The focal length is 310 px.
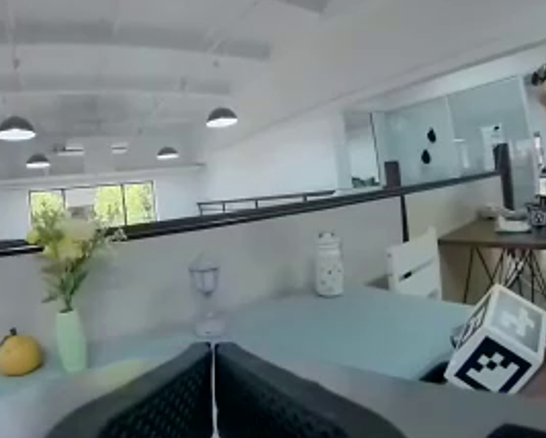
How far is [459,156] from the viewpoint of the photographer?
4.536 metres

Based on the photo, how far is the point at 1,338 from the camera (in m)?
0.493

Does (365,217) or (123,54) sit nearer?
(365,217)

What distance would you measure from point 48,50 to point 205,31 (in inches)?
92.50

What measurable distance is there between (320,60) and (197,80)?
2341mm

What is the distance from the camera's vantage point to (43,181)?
4.394 meters

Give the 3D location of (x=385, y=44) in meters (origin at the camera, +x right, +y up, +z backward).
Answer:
(1.511, 2.182, -3.605)

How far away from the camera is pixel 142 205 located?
17.521 ft

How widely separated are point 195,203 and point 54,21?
398.7cm

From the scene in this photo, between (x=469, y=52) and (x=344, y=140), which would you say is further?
(x=344, y=140)

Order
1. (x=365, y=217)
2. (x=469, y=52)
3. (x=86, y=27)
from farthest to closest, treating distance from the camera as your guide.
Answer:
(x=86, y=27), (x=469, y=52), (x=365, y=217)

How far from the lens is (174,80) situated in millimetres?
5123

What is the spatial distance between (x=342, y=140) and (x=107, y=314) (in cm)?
446.9

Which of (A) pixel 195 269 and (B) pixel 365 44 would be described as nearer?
(A) pixel 195 269

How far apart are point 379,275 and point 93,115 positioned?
572.8 centimetres

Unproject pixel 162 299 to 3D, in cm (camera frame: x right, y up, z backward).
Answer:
(-27.0, -20.7, -73.0)

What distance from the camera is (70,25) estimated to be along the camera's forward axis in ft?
10.170

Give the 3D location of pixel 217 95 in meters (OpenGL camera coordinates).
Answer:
(-1.064, 2.518, -5.890)

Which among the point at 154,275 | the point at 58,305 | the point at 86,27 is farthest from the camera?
the point at 86,27

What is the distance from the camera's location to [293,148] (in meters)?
5.215

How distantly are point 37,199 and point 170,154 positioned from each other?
101.92 inches

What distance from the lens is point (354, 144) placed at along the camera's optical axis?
5076 mm

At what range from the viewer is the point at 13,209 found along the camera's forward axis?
13.649 ft
